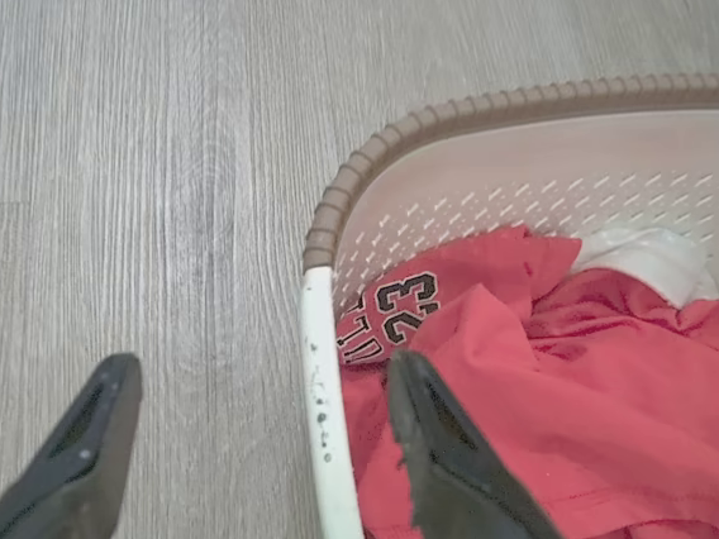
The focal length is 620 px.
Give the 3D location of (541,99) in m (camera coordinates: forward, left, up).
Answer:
(0.253, -0.070, 0.067)

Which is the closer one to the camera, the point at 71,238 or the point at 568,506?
the point at 568,506

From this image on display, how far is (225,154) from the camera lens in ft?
1.258

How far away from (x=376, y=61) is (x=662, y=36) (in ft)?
0.725

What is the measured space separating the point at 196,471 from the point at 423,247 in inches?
6.51

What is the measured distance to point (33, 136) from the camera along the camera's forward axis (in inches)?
14.27

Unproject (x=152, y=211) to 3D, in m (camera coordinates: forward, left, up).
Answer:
(0.360, 0.125, 0.036)

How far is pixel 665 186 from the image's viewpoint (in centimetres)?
31.3

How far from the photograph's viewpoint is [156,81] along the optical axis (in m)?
0.392

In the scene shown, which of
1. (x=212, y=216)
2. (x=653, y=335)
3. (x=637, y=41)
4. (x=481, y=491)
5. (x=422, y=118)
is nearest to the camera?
(x=481, y=491)

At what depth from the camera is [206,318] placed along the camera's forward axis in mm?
343

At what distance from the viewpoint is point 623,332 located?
33.0 cm

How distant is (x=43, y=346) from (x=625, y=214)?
1.032ft

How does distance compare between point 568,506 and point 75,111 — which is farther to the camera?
point 75,111

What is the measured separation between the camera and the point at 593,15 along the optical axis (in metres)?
0.479

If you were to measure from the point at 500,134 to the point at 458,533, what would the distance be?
20.8 centimetres

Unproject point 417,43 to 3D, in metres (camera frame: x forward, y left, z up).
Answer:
(0.440, -0.038, 0.158)

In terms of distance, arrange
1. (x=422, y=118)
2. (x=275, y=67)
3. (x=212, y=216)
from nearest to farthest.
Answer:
(x=422, y=118) < (x=212, y=216) < (x=275, y=67)

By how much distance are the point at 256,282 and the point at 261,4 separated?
20.5cm

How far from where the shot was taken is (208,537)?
0.304 meters

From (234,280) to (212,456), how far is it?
0.331ft

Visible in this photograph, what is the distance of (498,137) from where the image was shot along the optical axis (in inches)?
10.38

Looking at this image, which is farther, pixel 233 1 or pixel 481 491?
pixel 233 1
